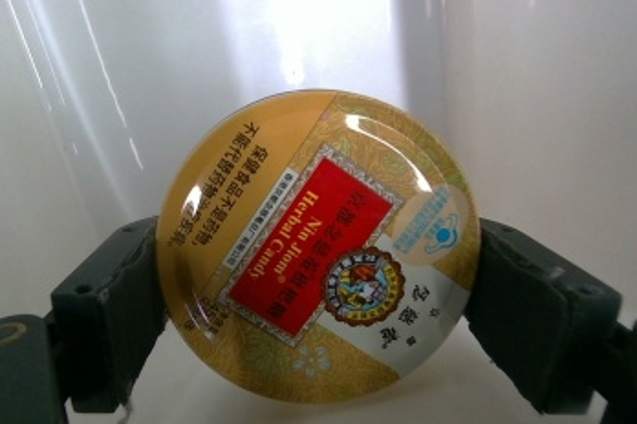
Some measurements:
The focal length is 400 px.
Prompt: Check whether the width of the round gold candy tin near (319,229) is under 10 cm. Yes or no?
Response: yes

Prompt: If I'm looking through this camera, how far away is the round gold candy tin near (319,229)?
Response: 8.0 cm

